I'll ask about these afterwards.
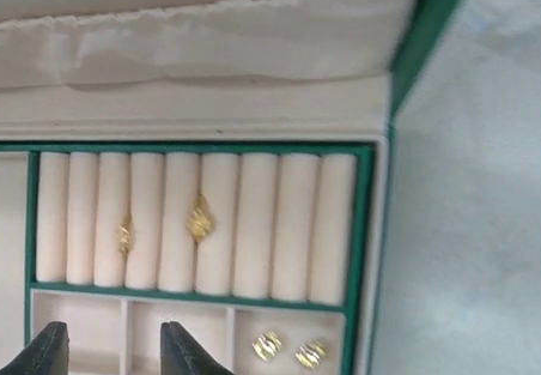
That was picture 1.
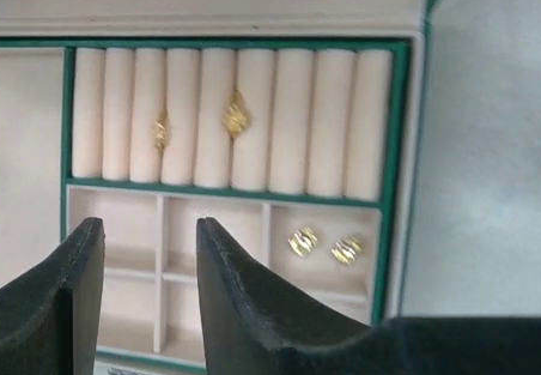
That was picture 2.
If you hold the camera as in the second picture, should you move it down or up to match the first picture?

up

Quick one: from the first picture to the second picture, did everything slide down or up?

up

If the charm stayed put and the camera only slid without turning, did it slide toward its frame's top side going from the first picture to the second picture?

no

